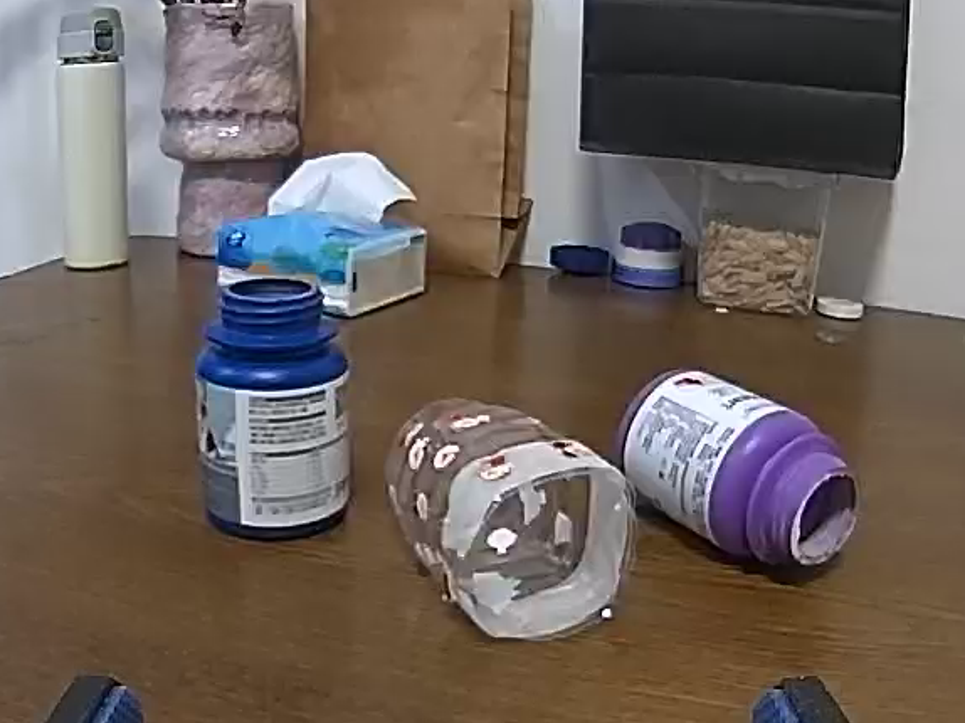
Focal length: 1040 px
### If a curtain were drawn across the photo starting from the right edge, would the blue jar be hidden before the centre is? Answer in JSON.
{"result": "no"}

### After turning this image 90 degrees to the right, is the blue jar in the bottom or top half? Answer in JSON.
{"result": "top"}

